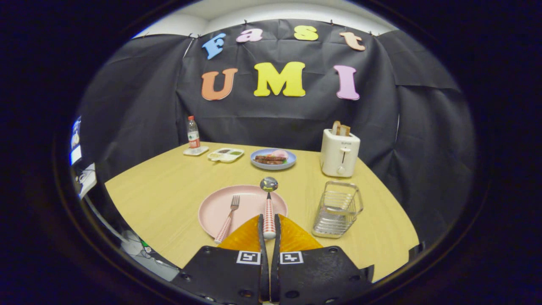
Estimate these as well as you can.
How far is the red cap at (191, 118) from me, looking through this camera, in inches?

Roughly 23.0in.

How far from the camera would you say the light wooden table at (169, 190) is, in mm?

Maybe 326mm.

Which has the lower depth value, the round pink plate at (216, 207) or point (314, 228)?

That's point (314, 228).

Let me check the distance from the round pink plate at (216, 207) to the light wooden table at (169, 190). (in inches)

That's roughly 8.0in.

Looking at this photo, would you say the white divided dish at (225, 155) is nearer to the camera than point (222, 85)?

Yes.

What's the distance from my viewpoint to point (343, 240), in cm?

Estimated at 20.3cm.

